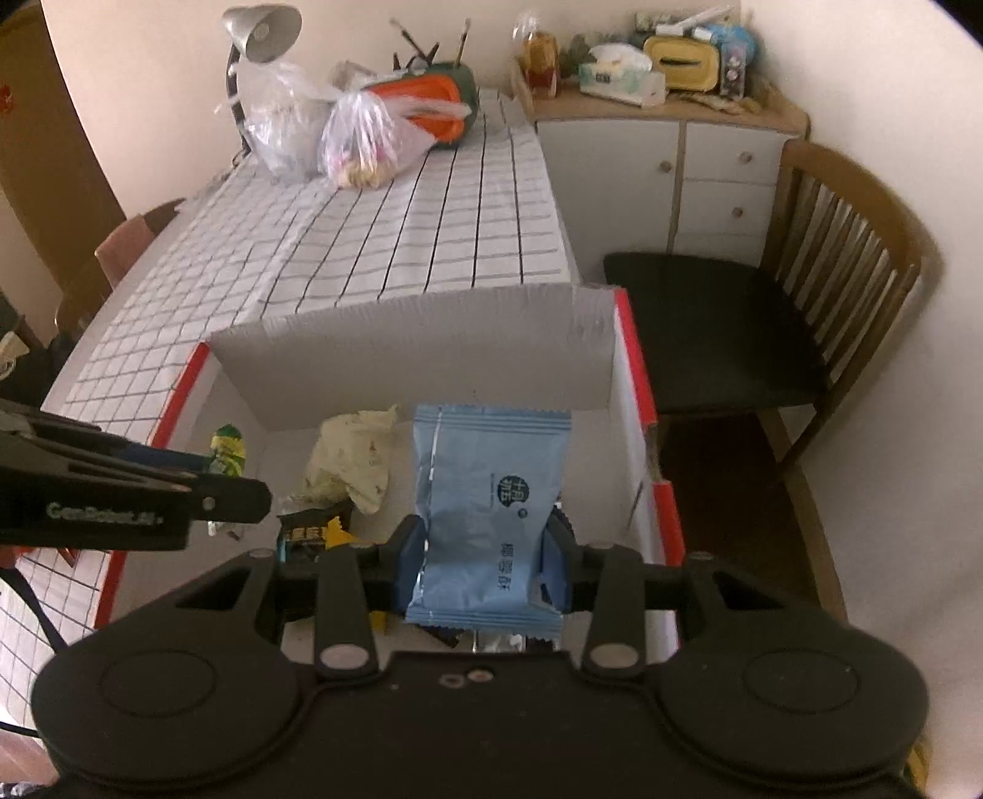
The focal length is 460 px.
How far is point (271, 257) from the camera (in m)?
0.534
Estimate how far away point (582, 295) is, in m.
0.244
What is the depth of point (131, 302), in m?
0.570
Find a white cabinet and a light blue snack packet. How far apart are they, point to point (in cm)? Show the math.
White cabinet: at (669, 146), depth: about 72.1 cm
Light blue snack packet: at (489, 492), depth: about 14.2 cm
Offset across the image: about 65.8 cm
Depth offset = 72.1 - 14.2 = 57.9 cm
Distance = sqrt(offset across the image^2 + depth offset^2) = sqrt(65.8^2 + 57.9^2) = 87.6 cm
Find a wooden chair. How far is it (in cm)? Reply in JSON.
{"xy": [830, 277], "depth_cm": 67.3}
